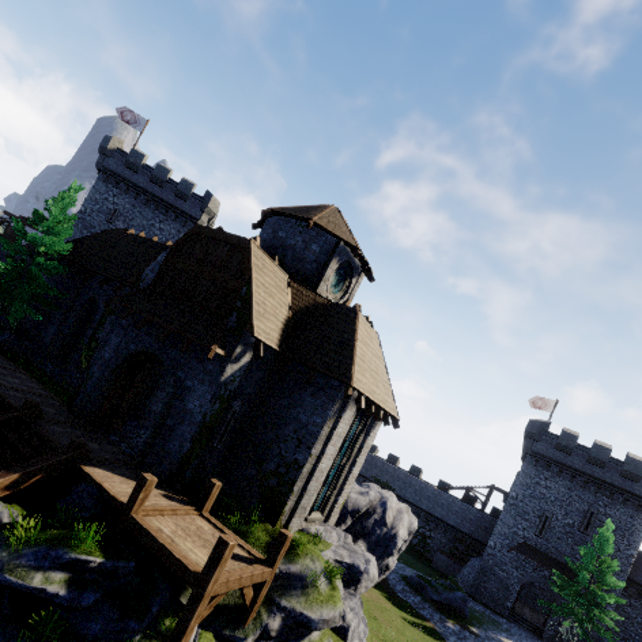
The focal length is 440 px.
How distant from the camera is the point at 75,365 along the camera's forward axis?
856 inches

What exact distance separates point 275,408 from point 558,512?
113 ft

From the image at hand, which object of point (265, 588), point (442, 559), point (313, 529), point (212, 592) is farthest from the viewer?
point (442, 559)

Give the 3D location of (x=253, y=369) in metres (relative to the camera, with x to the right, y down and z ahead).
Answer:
(-2.58, 1.86, 16.06)

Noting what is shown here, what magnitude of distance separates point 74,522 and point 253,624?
18.8 feet

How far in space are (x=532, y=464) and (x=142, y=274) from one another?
38616 mm

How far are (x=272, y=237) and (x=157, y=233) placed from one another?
26394 millimetres

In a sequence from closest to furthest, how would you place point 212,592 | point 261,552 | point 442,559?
point 212,592 → point 261,552 → point 442,559

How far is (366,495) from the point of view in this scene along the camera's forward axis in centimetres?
2115

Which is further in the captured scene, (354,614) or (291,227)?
(291,227)

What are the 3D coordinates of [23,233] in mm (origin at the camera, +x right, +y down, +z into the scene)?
(-15326, -4442, 21853)

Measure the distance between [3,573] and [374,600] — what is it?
2105 centimetres

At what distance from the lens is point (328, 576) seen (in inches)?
554

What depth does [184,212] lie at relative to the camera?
42683 millimetres

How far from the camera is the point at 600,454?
126 feet

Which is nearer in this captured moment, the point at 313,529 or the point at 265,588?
the point at 265,588

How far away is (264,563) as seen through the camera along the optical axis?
38.7ft

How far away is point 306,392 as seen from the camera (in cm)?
1635

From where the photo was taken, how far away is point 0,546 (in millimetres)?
8943

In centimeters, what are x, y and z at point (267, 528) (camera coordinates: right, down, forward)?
(-189, 718, 1435)

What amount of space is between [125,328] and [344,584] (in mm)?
13239

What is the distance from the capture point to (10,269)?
2114 centimetres

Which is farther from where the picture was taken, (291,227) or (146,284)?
(291,227)
